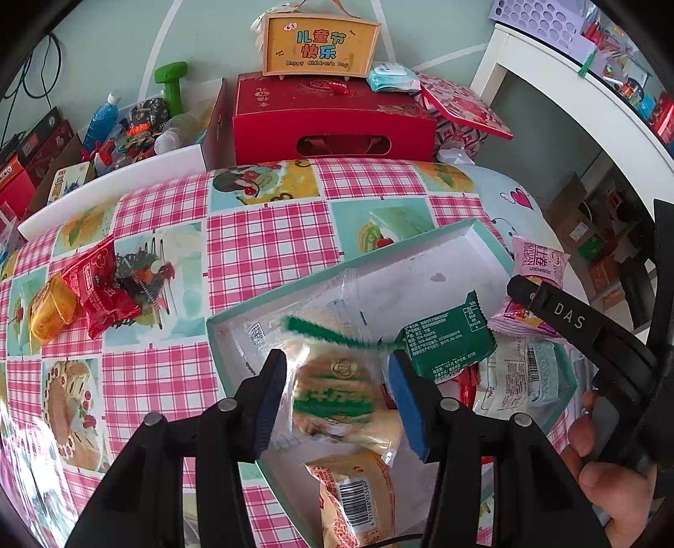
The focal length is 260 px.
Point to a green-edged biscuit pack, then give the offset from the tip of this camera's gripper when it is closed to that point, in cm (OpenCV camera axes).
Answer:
[333, 388], offset (-0.1, 2.4, 1.5)

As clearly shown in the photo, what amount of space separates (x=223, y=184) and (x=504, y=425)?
1.012 feet

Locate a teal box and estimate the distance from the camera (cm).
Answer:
[405, 247], 23.7 cm

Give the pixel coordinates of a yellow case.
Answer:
(320, 42)

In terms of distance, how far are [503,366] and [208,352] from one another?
0.248 meters

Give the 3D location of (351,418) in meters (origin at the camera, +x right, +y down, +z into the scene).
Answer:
(0.010, 0.081, 0.149)

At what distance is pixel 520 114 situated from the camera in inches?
22.30

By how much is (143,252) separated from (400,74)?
50.8 centimetres

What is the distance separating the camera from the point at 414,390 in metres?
0.082

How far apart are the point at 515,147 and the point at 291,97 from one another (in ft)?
2.944

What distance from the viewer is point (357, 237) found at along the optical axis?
0.256 m

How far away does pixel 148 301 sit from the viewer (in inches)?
7.83

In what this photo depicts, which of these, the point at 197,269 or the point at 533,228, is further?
the point at 533,228

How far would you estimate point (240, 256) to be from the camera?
230mm

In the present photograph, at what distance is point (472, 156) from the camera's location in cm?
50.6

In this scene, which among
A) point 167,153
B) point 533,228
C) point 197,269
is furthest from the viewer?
point 533,228

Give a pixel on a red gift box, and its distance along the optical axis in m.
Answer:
(333, 118), 0.323 m

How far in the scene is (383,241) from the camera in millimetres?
261

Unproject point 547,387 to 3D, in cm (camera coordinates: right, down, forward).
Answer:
(20.5, 9.4, 17.4)

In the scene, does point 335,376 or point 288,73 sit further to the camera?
point 288,73

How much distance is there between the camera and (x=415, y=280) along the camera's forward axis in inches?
9.59
